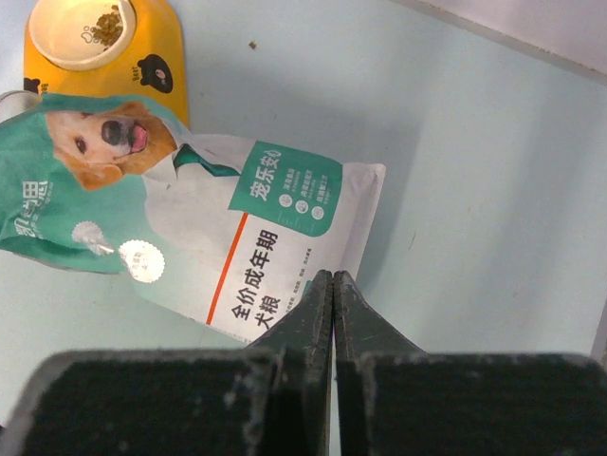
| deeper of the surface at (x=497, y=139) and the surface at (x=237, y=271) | the surface at (x=497, y=139) |
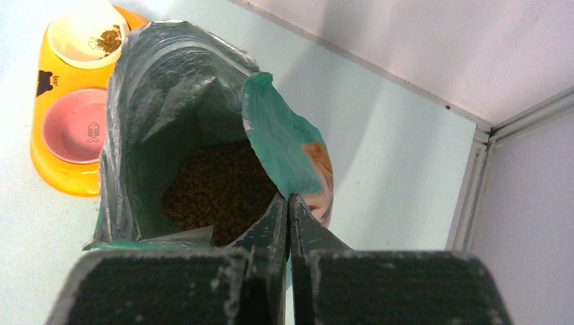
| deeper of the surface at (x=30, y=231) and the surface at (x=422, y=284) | the surface at (x=30, y=231) |
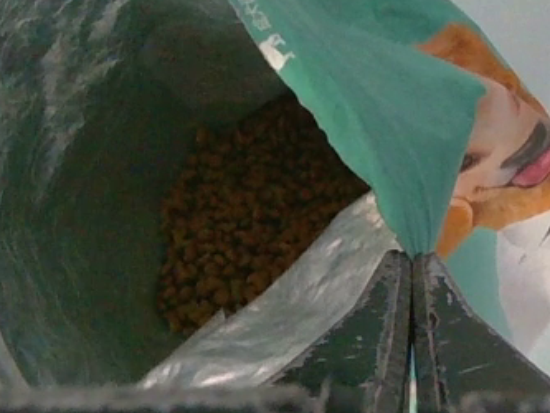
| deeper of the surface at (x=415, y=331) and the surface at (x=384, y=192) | the surface at (x=384, y=192) |
